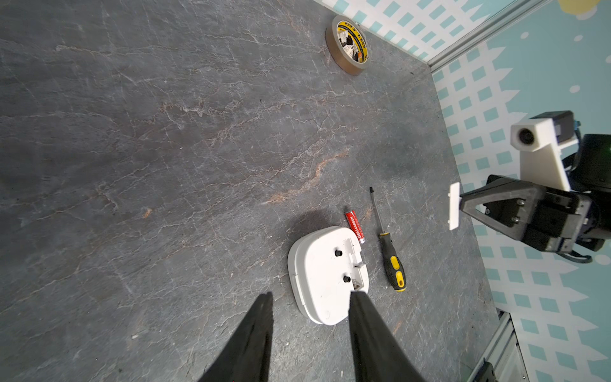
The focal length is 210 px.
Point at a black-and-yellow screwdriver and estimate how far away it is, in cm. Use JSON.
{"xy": [393, 265], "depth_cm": 33.0}
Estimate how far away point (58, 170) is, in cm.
16.2
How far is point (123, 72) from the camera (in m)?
0.199
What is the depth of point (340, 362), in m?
0.263
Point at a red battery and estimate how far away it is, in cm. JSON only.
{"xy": [353, 222], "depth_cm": 31.3}
